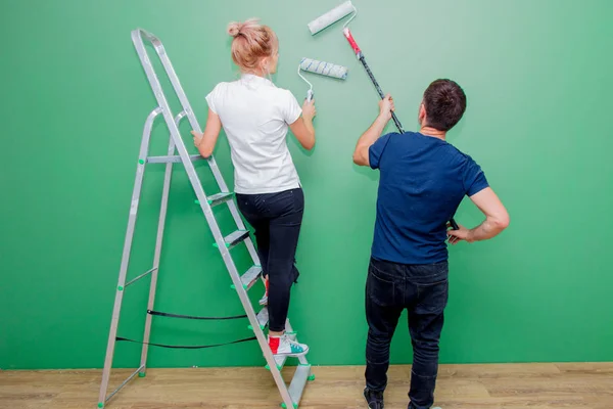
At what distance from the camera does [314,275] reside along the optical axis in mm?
2047

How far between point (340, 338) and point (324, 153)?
0.88m

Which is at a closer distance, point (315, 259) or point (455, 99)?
point (455, 99)

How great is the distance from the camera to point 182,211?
2031 millimetres

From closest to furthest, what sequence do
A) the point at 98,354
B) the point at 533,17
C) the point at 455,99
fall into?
the point at 455,99 < the point at 533,17 < the point at 98,354

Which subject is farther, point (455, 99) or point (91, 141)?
point (91, 141)

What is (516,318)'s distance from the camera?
207cm

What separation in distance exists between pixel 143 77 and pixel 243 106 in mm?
657

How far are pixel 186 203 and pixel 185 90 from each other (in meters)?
0.51

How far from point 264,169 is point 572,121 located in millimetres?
1360

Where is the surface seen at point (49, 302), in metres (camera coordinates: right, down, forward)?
(-1.24, 0.47, 2.13)

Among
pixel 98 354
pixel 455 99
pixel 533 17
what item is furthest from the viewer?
pixel 98 354

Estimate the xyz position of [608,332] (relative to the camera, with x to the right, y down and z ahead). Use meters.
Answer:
(1.42, 0.60, 2.07)

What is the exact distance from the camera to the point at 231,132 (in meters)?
1.61

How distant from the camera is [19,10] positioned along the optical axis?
6.24 feet

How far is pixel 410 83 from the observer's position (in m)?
1.88

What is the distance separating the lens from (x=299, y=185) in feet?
5.69

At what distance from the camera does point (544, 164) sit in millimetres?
1937

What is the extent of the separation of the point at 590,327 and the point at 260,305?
5.10ft

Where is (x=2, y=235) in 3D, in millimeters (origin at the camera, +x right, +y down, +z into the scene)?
(-1441, 148, 2086)

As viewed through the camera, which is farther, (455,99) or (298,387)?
(298,387)

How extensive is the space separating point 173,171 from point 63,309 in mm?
877

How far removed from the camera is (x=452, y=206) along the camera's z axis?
1487 mm
